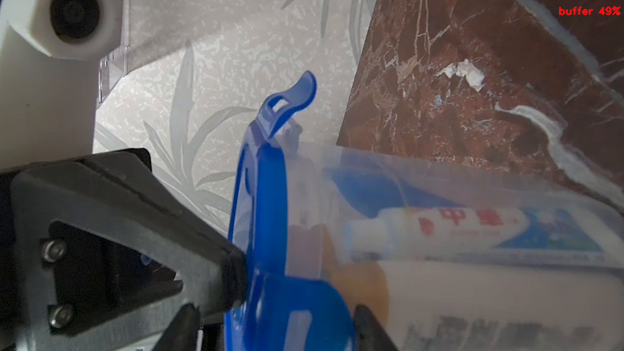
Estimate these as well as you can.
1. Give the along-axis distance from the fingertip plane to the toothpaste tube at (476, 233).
1.0 inches.
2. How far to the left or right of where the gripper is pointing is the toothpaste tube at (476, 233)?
2.8 inches right.
